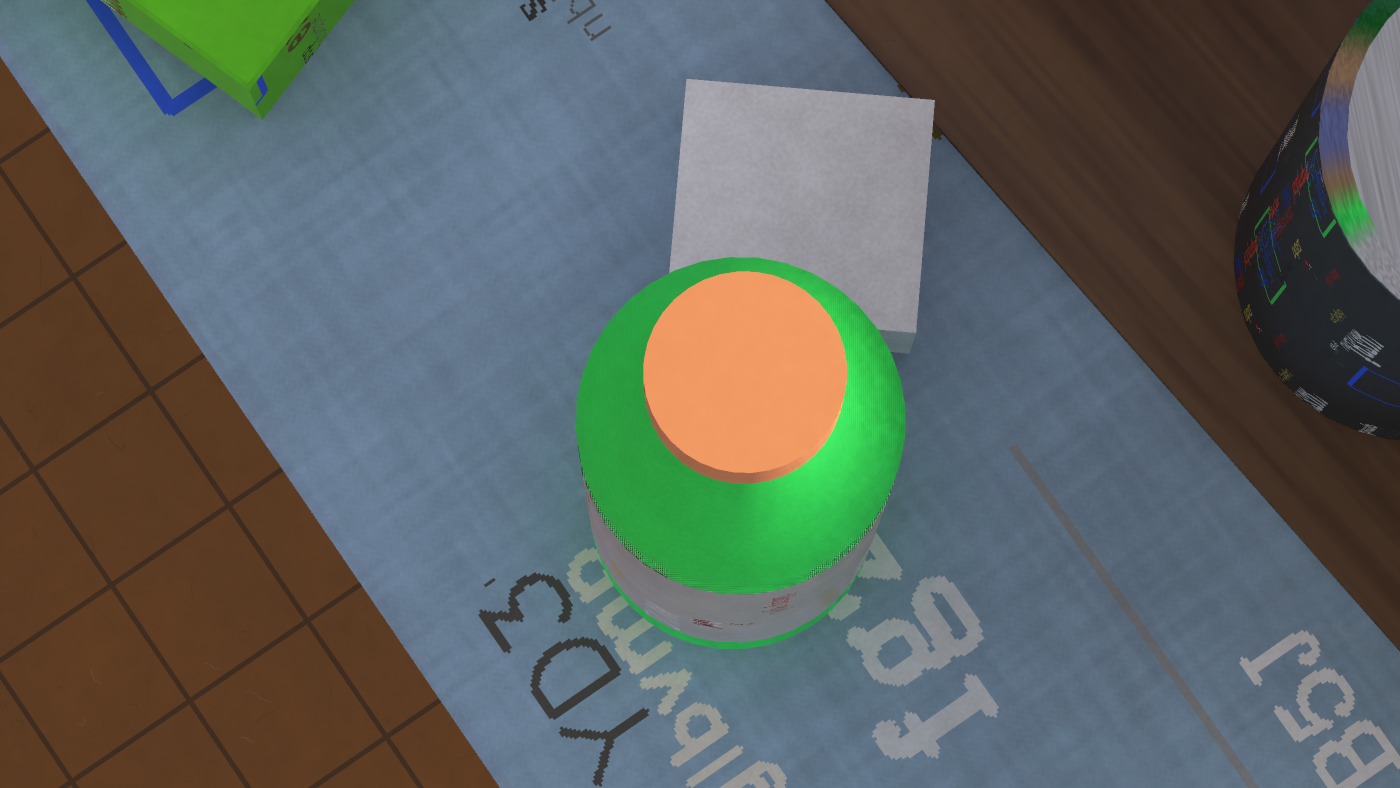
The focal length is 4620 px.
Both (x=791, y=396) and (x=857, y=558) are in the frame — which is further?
(x=857, y=558)

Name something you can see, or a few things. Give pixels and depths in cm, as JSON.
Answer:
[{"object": "block", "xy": [810, 189], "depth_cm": 82.8}]

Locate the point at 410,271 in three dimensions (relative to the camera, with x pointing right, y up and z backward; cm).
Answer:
(-5.3, 2.3, -85.1)

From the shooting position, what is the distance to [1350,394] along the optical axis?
0.811 meters

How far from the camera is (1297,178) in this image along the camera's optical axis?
757 millimetres

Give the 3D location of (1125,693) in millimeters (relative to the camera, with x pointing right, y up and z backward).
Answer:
(77, -54, -840)

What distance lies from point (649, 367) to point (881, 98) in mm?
165

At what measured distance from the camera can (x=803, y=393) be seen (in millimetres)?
679

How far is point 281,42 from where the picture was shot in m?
0.829

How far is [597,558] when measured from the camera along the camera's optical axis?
0.843 meters

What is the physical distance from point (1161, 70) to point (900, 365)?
0.240 ft

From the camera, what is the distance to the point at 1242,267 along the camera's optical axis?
0.833 metres

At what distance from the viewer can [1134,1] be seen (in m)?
0.856

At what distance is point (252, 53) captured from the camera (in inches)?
32.61

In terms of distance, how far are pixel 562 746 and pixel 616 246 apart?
93 millimetres

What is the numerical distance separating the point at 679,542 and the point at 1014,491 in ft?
0.463

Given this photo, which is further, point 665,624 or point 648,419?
point 665,624

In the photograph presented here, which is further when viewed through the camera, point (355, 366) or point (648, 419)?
point (355, 366)
